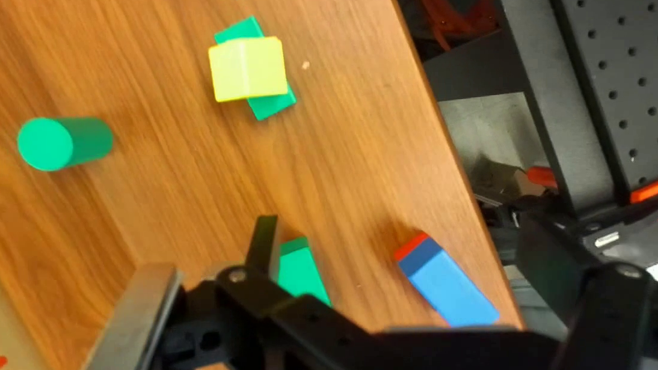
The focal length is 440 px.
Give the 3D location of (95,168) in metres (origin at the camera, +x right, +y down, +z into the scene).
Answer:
(-0.165, -0.012, 0.311)

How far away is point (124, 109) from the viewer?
0.307 m

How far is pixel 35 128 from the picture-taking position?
9.82 inches

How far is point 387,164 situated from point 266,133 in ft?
0.298

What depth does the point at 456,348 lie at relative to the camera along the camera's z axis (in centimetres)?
8.9

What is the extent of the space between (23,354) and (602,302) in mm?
375

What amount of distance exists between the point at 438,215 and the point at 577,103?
15.6 cm

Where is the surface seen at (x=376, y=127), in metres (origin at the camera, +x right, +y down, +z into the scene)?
(0.034, -0.042, 0.321)

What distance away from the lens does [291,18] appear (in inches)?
12.10

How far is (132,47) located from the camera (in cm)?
30.3

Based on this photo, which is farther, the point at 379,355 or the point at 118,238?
the point at 118,238

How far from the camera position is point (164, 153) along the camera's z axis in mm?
313

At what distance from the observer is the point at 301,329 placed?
3.35 inches

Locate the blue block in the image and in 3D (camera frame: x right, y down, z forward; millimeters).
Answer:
[453, 287], at (84, 69, 300)

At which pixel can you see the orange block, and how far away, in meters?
[411,247], 0.324 meters

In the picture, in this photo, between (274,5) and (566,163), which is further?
(566,163)

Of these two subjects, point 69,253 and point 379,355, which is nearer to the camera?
point 379,355

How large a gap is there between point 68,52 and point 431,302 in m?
0.302

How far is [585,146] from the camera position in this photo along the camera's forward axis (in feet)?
1.217
